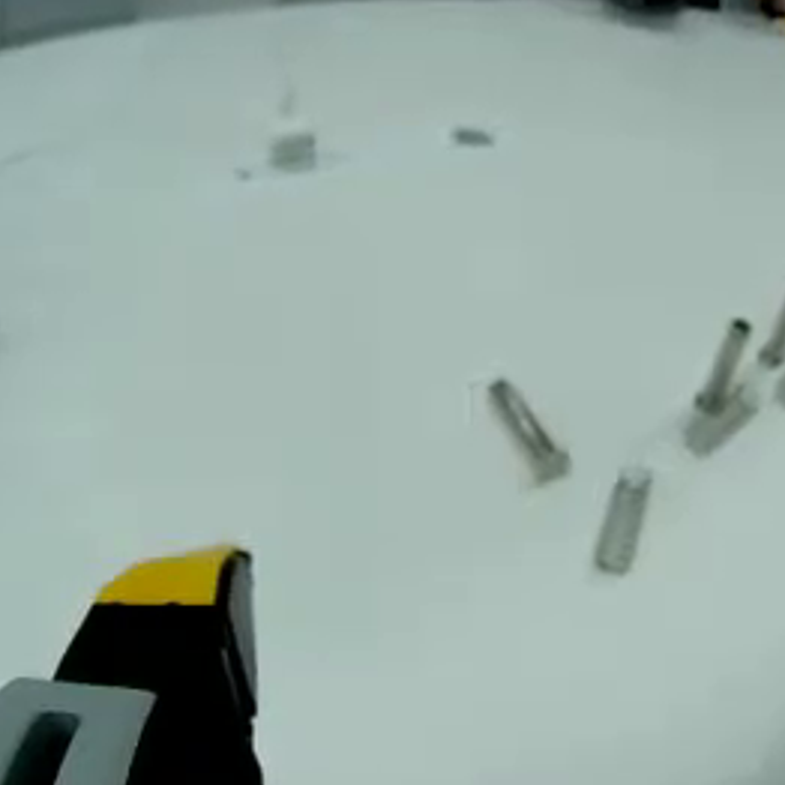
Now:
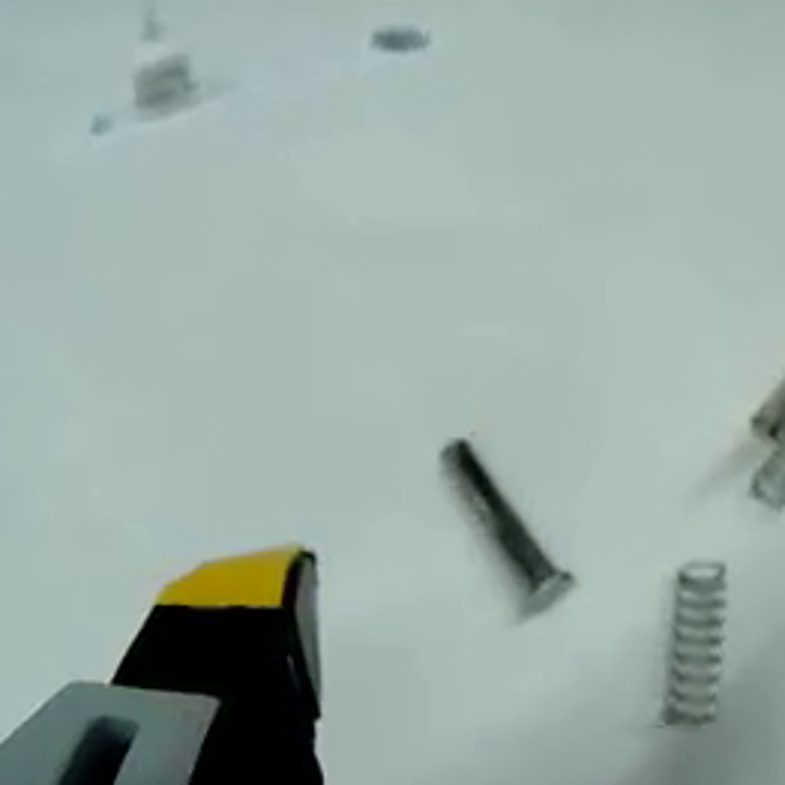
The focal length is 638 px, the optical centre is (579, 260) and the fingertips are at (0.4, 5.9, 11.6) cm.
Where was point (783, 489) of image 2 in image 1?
[704, 448]
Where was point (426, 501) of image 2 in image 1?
[467, 428]
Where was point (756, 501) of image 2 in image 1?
[687, 450]
